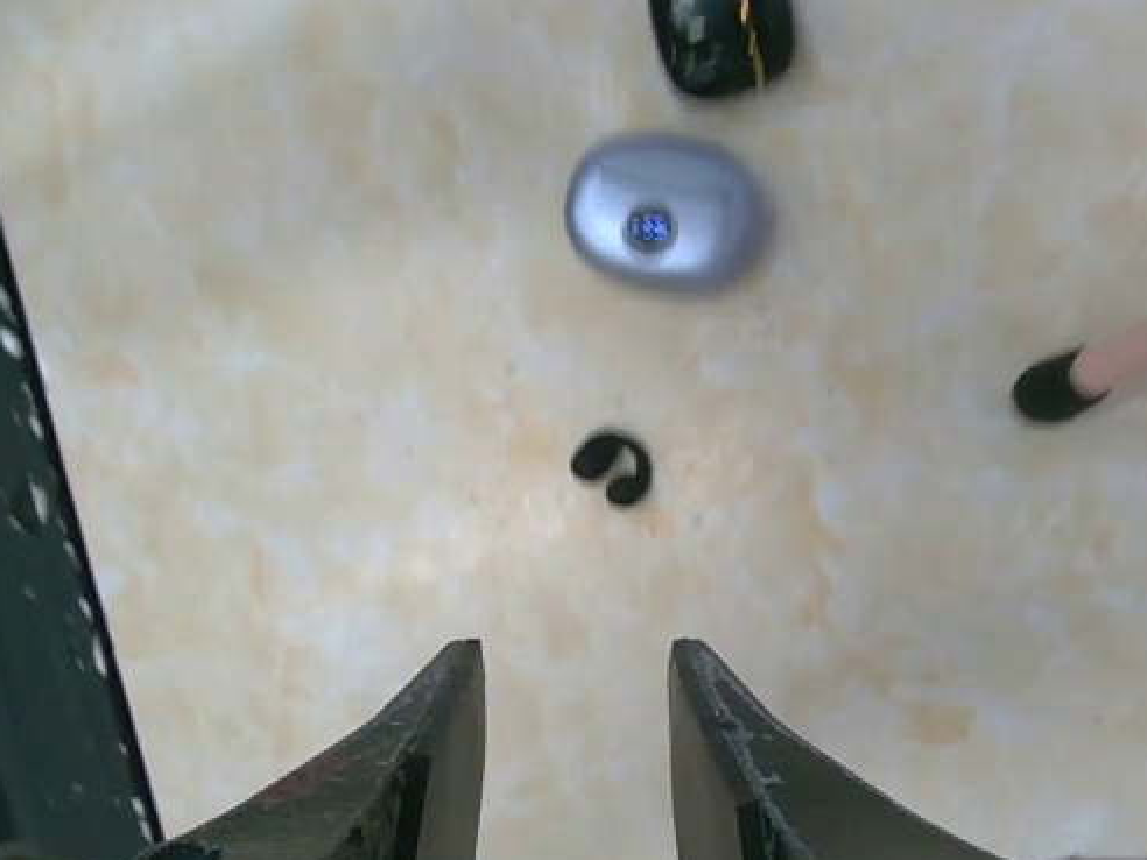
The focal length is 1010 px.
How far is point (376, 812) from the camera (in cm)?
8.6
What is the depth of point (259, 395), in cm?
36.7
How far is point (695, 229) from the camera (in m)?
0.311
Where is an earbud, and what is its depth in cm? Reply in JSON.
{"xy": [593, 460], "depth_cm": 33.7}
